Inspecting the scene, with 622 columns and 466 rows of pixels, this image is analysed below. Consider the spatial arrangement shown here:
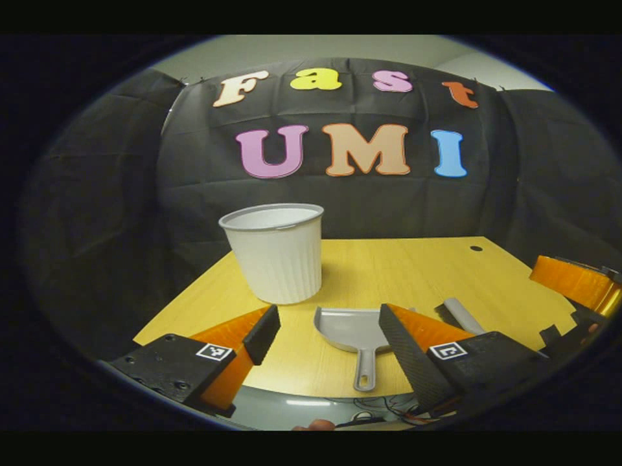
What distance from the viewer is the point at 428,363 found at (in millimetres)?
57

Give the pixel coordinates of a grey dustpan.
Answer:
(343, 328)

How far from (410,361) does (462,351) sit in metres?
0.03

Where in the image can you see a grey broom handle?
(463, 314)

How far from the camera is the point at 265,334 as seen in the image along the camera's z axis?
0.11 meters

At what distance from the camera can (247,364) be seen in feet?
0.26

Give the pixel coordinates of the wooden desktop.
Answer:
(408, 271)

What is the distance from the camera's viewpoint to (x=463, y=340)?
6.0 centimetres

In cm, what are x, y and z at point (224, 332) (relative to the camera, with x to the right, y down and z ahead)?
(-4.7, 5.9, 9.0)

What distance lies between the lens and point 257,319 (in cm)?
11.0

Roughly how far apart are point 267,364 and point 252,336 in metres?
0.21

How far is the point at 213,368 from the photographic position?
2.15 inches

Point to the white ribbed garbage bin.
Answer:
[275,255]

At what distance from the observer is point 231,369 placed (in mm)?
63

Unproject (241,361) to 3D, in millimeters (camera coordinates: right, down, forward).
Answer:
(-34, 67, 74)

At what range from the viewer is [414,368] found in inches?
2.55
